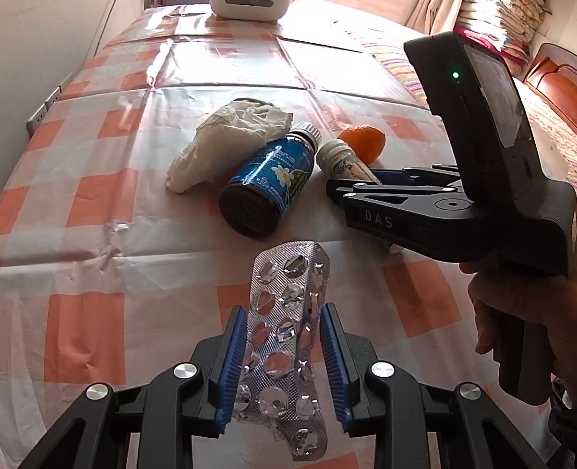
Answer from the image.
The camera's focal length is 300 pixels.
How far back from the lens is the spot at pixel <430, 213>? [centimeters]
11.2

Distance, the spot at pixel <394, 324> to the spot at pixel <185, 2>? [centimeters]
208.3

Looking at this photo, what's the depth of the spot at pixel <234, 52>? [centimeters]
42.1

